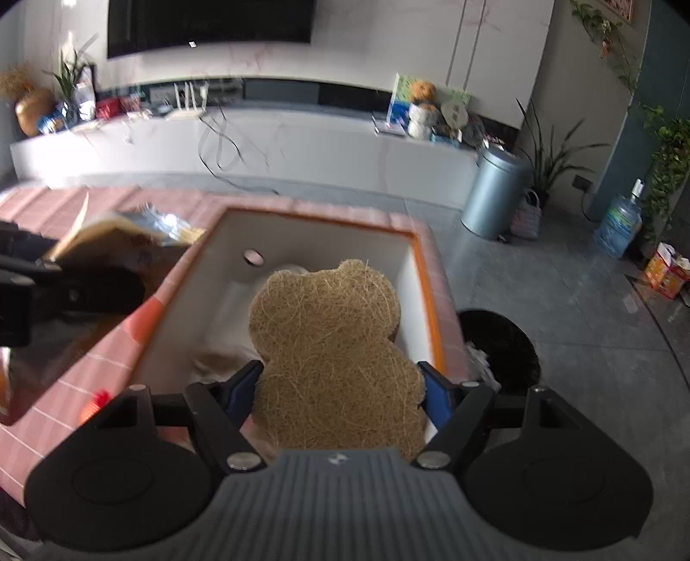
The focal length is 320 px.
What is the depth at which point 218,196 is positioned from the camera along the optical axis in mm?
563

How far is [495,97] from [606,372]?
1.432 meters

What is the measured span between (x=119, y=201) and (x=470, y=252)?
4.169ft

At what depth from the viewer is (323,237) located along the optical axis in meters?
0.348

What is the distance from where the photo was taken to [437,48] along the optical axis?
3.994ft

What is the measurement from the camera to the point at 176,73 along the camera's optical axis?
1.322m

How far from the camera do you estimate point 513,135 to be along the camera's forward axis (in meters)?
1.481

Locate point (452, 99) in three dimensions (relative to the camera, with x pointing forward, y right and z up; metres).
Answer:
(1.368, 0.572, 0.977)

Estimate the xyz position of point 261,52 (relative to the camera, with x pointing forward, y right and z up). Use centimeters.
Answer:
(127.4, -40.4, 121.7)

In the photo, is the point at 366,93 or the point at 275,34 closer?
the point at 275,34

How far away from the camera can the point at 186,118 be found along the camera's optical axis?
129.1 centimetres

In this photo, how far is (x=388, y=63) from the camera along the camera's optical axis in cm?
130.3

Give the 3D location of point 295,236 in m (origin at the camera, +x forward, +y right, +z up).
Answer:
(0.349, -0.049, 0.060)

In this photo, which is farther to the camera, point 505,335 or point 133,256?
point 505,335

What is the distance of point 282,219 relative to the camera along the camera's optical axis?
0.333m

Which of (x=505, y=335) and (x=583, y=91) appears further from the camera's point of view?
(x=583, y=91)

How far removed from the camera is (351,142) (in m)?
1.378

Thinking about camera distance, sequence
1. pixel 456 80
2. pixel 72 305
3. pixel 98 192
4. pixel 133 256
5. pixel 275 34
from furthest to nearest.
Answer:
pixel 456 80 > pixel 275 34 > pixel 98 192 > pixel 133 256 > pixel 72 305

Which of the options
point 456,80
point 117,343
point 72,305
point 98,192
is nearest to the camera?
point 72,305

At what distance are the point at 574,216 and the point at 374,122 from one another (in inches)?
60.07

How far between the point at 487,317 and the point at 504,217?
87.6 centimetres

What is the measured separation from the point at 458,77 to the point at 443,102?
0.174 m

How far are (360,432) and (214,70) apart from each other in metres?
1.864
